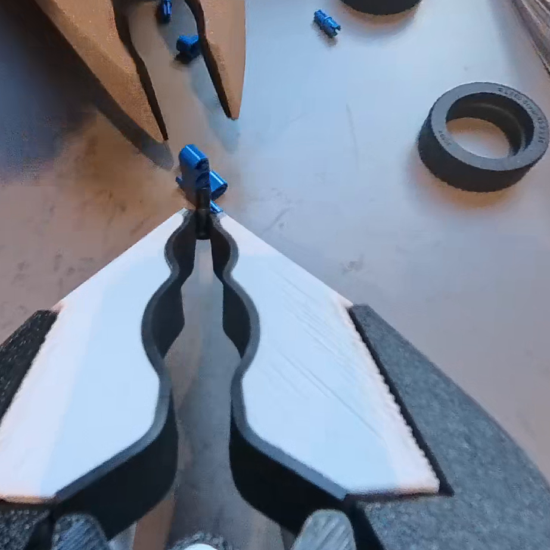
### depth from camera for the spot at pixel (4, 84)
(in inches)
Approx. 8.1 in

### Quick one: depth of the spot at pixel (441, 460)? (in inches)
Approx. 2.9 in

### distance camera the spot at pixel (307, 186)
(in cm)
Approx. 19.4 cm

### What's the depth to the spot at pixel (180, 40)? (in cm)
Approx. 20.9 cm

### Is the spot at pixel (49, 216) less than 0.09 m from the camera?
No

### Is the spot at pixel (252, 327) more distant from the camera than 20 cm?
No

